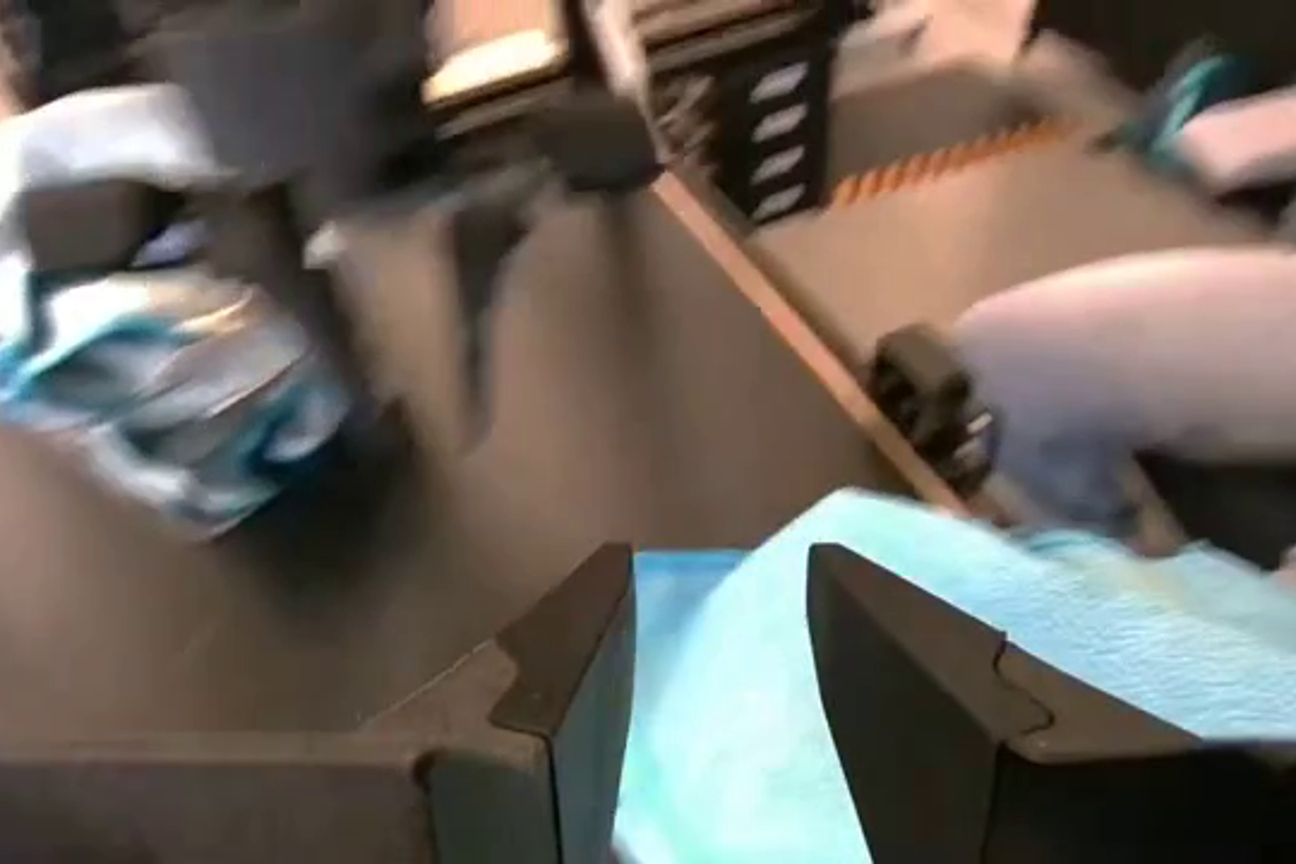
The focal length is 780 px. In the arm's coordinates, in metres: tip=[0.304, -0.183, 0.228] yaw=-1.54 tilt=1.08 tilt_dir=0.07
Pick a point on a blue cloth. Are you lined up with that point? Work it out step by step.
Blue cloth: at (716, 718)
Spot straight below the gripper: (732, 777)
Offset right in the image ≈ -0.003 m
Offset up in the image ≈ 0.014 m
Image right, in the arm's axes = (cos(yaw), sin(yaw)) = (cos(-1.54), sin(-1.54)) = (0.031, -1.000)
Image up, in the arm's axes = (-sin(yaw), cos(yaw)) = (1.000, 0.031)
Move = offset right · image right + offset up · image up = -0.003 · (0.031, -1.000) + 0.014 · (1.000, 0.031) = (0.014, 0.003) m
New position = tip + move = (0.304, -0.183) + (0.014, 0.003) = (0.318, -0.180) m
Distance to move = √(0.014² + 0.003²) = 0.014 m
Lined up (within 0.02 m)? 0.014 < 0.02, so yes
